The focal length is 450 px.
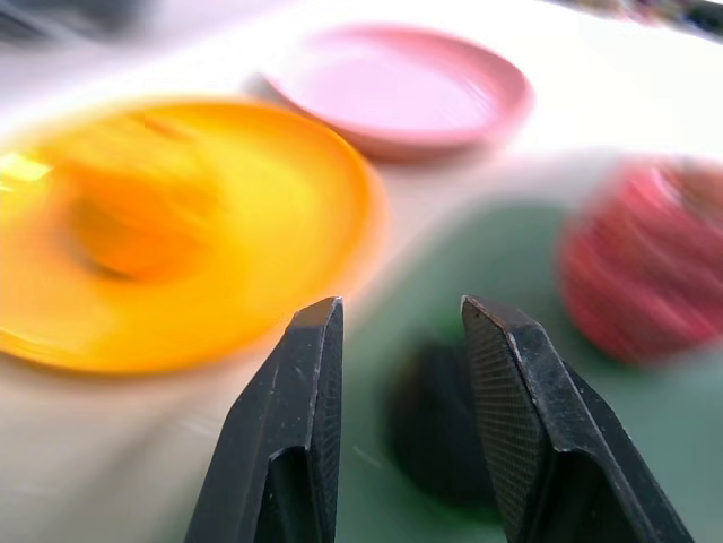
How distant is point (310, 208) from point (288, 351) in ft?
0.580

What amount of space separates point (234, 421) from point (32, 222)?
0.213 metres

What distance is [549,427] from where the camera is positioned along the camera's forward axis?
0.060m

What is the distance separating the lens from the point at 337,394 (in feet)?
0.272

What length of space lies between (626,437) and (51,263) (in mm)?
228

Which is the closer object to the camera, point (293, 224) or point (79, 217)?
point (79, 217)

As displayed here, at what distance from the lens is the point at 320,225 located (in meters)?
0.234

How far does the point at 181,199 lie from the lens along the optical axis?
0.188m

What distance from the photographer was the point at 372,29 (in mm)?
394

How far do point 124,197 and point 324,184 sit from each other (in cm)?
10.9

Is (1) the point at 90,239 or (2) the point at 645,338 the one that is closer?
(2) the point at 645,338

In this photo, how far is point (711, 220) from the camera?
145 mm

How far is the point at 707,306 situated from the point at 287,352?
0.147 metres

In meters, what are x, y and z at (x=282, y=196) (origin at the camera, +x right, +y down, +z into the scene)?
(-0.043, -0.043, 0.251)

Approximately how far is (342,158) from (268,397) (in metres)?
0.211

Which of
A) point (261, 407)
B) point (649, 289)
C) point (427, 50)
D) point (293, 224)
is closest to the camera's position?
point (261, 407)

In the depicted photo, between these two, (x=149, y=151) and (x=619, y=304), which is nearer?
(x=619, y=304)

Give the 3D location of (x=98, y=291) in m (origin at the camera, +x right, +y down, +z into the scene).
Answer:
(-0.115, 0.008, 0.194)

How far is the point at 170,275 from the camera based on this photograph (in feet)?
0.672

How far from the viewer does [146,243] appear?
0.633ft

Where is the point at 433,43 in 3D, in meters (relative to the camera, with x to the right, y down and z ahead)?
(0.065, -0.205, 0.394)

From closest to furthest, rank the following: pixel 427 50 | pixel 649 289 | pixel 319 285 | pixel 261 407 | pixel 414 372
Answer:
pixel 261 407, pixel 649 289, pixel 414 372, pixel 319 285, pixel 427 50

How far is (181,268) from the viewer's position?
0.682 feet
